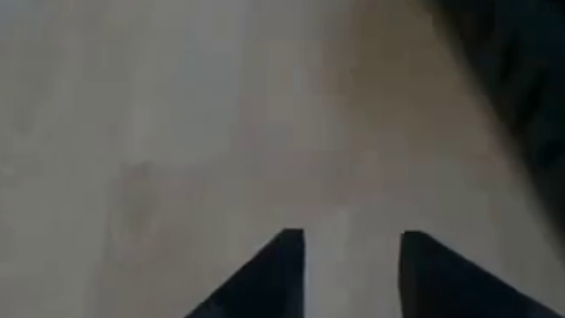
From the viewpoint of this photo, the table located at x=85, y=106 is 229 mm away.
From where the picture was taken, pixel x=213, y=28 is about 236 mm away.
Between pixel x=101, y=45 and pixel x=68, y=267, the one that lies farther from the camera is pixel x=101, y=45.
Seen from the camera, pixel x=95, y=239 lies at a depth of 197 mm.
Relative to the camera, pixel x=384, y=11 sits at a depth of 222 mm.
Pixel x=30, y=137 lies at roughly 226 mm from the camera.
